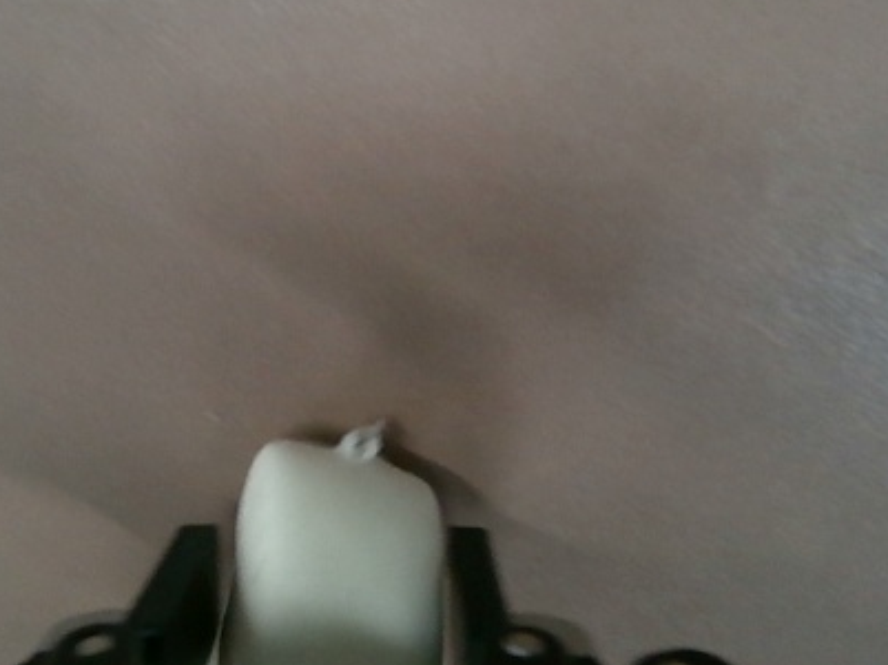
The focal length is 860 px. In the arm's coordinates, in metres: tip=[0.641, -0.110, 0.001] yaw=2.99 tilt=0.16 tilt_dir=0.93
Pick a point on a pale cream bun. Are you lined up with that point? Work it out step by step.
Pale cream bun: at (333, 628)
Where the gripper would land: (329, 606)
Error right in the image ≈ 0.005 m
Error up in the image ≈ 0.019 m, ignoring height (the point only appears below the landing spot because of the viewpoint)
Image right, in the arm's axes = (cos(yaw), sin(yaw)) = (cos(2.99), sin(2.99)) = (-0.989, 0.151)
Image up, in the arm's axes = (-sin(yaw), cos(yaw)) = (-0.151, -0.989)
Move = error right × image right + error up × image up = 0.005 × (-0.989, 0.151) + 0.019 × (-0.151, -0.989) = (-0.008, -0.018) m
Goal = tip + move = (0.641, -0.110) + (-0.008, -0.018) = (0.633, -0.128) m
Length of the move = √((-0.008)² + (-0.018)²) = 0.01970 m
Lined up (within 0.02 m)? 0.01970 < 0.02, so yes
